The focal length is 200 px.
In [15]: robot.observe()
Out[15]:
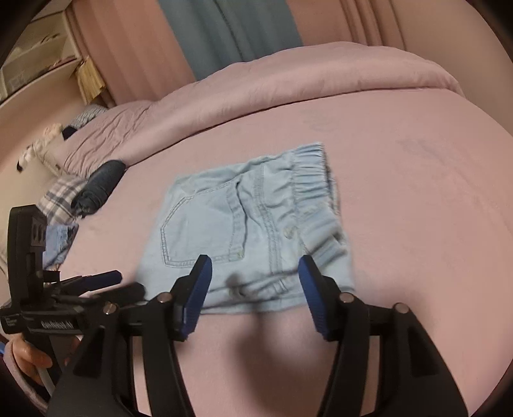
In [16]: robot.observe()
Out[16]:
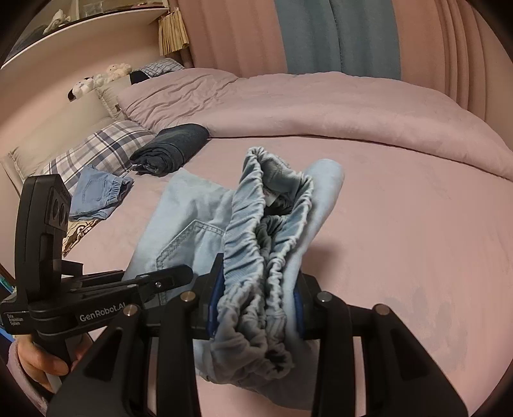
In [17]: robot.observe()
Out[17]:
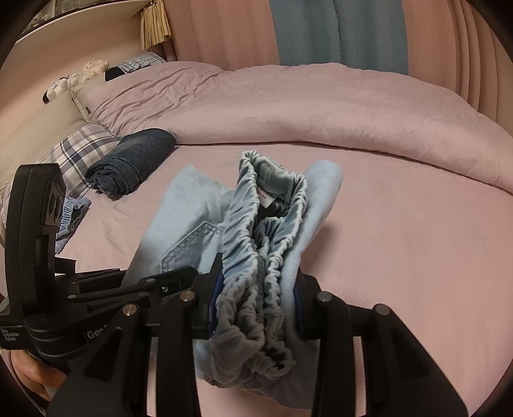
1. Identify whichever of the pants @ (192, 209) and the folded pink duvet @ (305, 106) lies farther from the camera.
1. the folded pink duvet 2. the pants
1.
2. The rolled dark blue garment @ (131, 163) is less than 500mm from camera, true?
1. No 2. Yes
2.
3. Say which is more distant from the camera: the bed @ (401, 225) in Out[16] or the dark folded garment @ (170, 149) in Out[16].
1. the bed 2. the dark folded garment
2.
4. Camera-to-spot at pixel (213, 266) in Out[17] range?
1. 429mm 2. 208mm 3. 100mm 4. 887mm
3.
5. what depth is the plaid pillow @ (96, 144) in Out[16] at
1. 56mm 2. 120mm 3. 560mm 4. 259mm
3.
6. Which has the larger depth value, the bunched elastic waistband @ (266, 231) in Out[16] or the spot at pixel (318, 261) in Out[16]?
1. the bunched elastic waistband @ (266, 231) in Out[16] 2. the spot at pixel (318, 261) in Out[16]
2.
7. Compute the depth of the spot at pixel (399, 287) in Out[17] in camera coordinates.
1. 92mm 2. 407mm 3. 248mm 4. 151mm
4.
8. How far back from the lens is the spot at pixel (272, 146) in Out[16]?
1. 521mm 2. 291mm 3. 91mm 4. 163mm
1.
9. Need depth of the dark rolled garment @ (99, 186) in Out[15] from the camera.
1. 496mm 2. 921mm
1.
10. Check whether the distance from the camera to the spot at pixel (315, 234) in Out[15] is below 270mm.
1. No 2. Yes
2.
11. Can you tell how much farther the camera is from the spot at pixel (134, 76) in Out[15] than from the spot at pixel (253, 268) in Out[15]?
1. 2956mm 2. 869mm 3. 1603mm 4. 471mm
2.
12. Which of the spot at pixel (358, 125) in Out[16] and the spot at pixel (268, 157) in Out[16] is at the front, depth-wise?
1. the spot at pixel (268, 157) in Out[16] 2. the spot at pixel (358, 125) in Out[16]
1.
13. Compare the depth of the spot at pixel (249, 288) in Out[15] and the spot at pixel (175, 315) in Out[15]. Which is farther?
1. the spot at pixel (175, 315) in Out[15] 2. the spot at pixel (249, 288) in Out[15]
2.
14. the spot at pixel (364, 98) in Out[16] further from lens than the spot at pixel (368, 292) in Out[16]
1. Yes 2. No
1.
